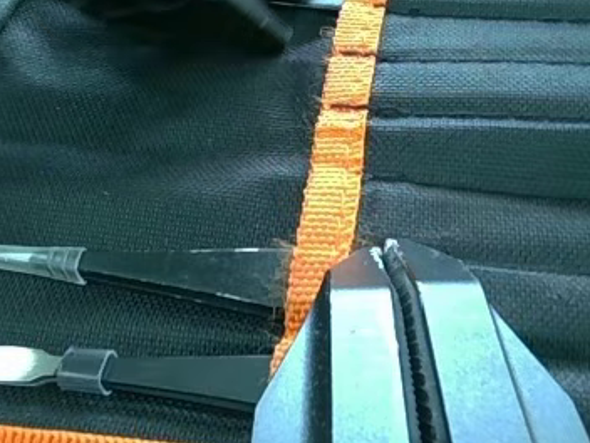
In this image, the depth of pixel (98,177) is roughly 0.133 meters.
The camera is separated from pixel (558,324) by 0.099 meters.
The range offset of pixel (331,17) beyond pixel (377,224) is 0.033 meters.
From the viewpoint of this photo, pixel (510,229) is 0.112 meters away.
As far as I can tell, pixel (67,240) is 0.119 meters from the camera.
